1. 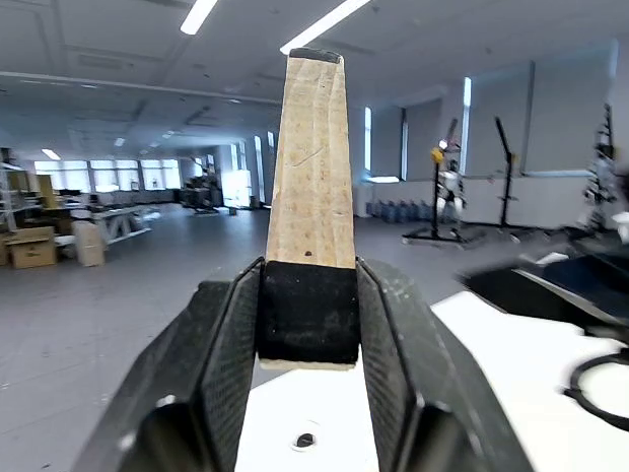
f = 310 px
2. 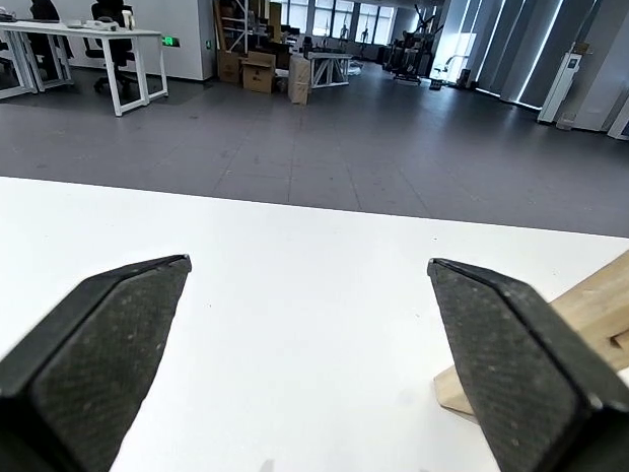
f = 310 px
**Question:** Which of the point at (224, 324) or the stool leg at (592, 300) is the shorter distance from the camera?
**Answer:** the stool leg at (592, 300)

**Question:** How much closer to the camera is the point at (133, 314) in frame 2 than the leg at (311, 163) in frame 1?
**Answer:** 50mm

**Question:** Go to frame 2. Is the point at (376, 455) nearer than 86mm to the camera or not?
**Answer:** nope

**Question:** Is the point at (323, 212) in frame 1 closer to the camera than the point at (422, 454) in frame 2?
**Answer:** yep

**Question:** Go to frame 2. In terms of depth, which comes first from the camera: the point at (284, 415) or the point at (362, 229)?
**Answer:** the point at (284, 415)

